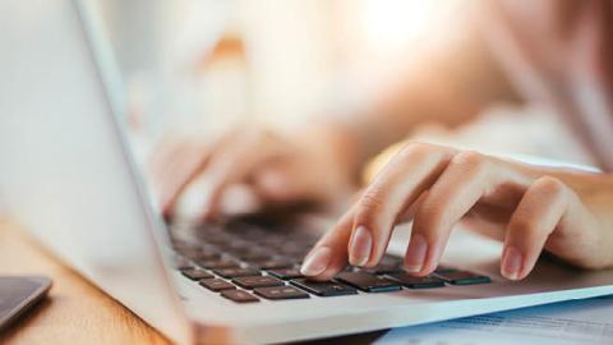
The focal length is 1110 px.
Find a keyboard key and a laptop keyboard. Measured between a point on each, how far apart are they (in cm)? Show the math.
Keyboard key: pixel (368, 283), depth ≈ 32.7 cm
Laptop keyboard: pixel (280, 267), depth ≈ 36.5 cm
Gap across the image ≈ 2.7 cm
Depth gap = 36.5 − 32.7 = 3.8 cm
Total distance = √(gap across the image² + depth gap²) = √(2.7² + 3.8²) = 4.7 cm
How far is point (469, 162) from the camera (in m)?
0.345
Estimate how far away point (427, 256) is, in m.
0.323
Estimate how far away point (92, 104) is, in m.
0.281
